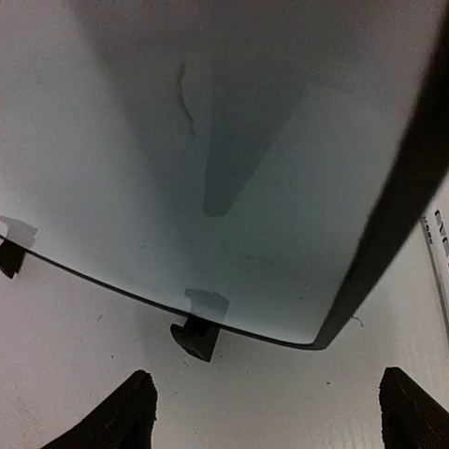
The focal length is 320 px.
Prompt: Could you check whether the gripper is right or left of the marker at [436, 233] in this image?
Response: left

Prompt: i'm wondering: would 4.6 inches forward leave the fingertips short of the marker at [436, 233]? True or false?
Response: False

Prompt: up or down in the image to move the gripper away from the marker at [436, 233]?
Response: down

